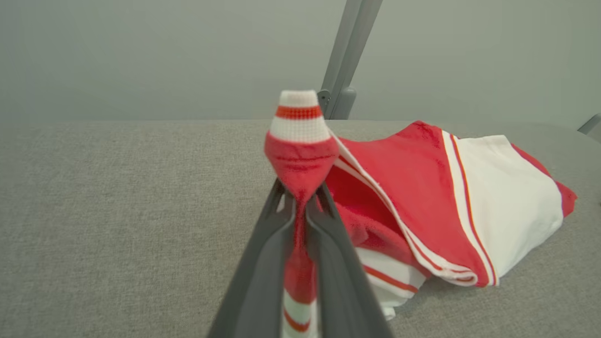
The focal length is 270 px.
### The spot at pixel x=177, y=47 farther than the spot at pixel x=91, y=123 by? [cm] Roughly is fine.
With the spot at pixel x=91, y=123 set to zero depth, the spot at pixel x=177, y=47 sits at 21 cm.

### Which of the spot at pixel x=402, y=204 and the spot at pixel x=540, y=1 is at the front, depth-wise?
Between the spot at pixel x=402, y=204 and the spot at pixel x=540, y=1, the lens is nearest to the spot at pixel x=402, y=204.

### how far away is the spot at pixel x=169, y=23 from the camera in this shot
[cm] Roughly is fine.
The camera is separated from the spot at pixel x=169, y=23 by 44 cm.

### Not the pixel distance, the real one: how far is the spot at pixel x=169, y=23 from the spot at pixel x=573, y=190? [cm] Roughly is fine.
The actual distance between the spot at pixel x=169, y=23 and the spot at pixel x=573, y=190 is close to 64 cm.

### Measured from the camera, is the spot at pixel x=573, y=190 farther than the spot at pixel x=38, y=38? (Y/N)
N

### Length of the straight line joining the spot at pixel x=177, y=47 and the spot at pixel x=38, y=38? [cm] Roughly is fine.
In the real scene, the spot at pixel x=177, y=47 and the spot at pixel x=38, y=38 are separated by 22 cm, point to point.

### Please estimate how far the spot at pixel x=540, y=1 lies from the spot at pixel x=402, y=204. [cm] Roughly is fine.
The spot at pixel x=540, y=1 and the spot at pixel x=402, y=204 are 69 cm apart.

